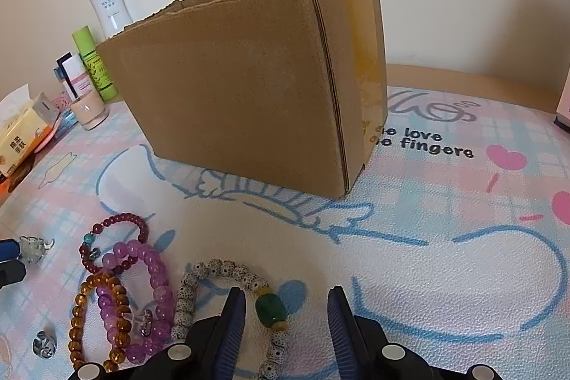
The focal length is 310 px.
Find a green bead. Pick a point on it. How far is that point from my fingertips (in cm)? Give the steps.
Where the fingertips would meet: at (287, 305), depth ≈ 12.9 cm
Green bead: at (269, 305), depth ≈ 13.1 cm
Ahead = object depth - fingertip depth = 13.1 - 12.9 = 0.2 cm
Right of the fingertips ≈ -0.8 cm
Down from the fingertips ≈ 0.0 cm
Distance = √(ahead² + right² + down²) = √(0.2² + (-0.8)² + 0.0²) = 0.8 cm
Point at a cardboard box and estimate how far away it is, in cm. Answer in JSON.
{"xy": [258, 78], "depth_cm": 12.8}
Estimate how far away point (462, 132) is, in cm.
19.3
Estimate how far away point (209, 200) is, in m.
0.197
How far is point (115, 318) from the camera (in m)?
0.139
